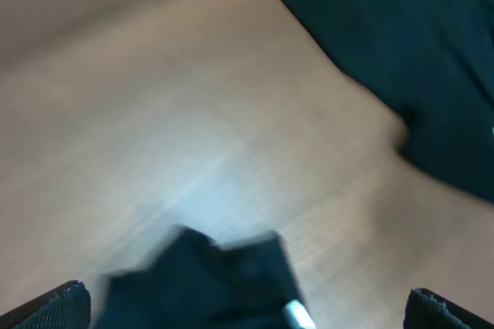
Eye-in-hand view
Along the line the hand is pointing, how far ahead of the fingertips does the black fabric at x=193, y=311 lie (cm)? Round it. Spell it out.
Eighteen centimetres
What offset, measured in the gripper's frame, separates the fingertips from the small white tag at x=297, y=316 (cm)? Round it. Spell it out.
Right five centimetres, down twenty-one centimetres, forward eighteen centimetres
Where does the black fabric at x=193, y=311 sit laterally compared with the fingertips (cm)? Round it. Spell it out.
Left six centimetres
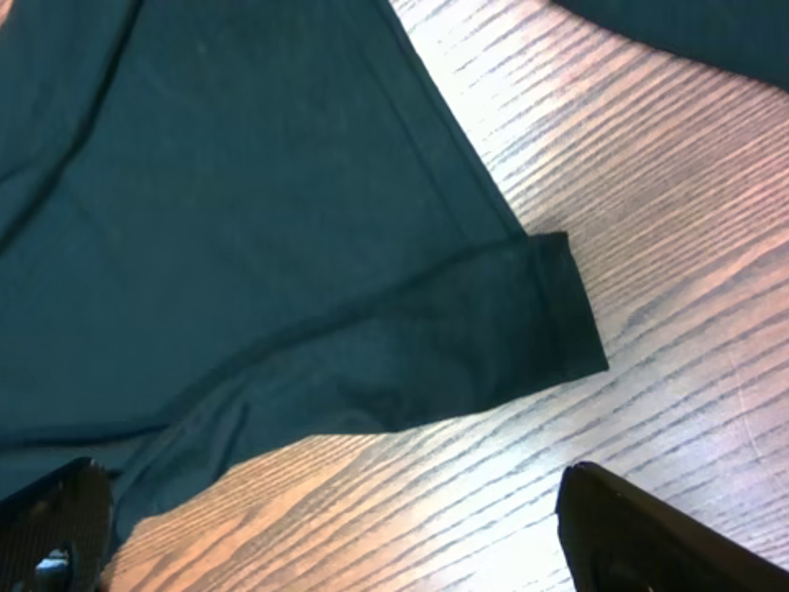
Along the line the hand is pointing, how far ahead of the fingertips does the black fabric at x=788, y=41 lie (cm)? Round it. Spell it out.
Fifteen centimetres
Where does the black fabric at x=788, y=41 sit laterally compared with the fingertips (cm)? Round it. Spell it out.
Right seventeen centimetres
